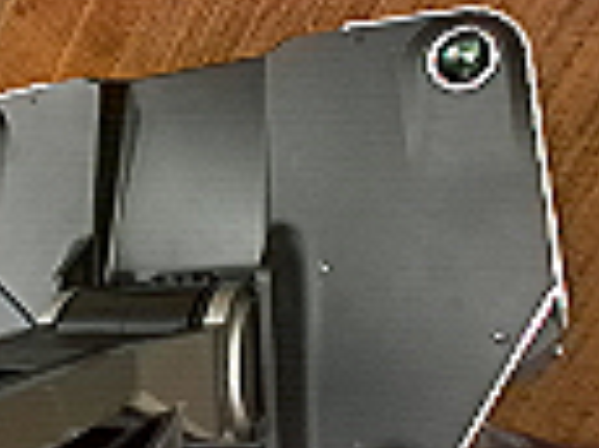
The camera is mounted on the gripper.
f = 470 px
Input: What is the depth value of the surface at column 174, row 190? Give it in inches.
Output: It's roughly 19.5 in from the lens.
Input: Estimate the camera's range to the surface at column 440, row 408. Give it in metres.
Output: I'd say 0.375 m.
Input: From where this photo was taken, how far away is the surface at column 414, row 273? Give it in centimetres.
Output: It's 39.4 cm away.
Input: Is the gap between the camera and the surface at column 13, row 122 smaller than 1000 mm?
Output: Yes.
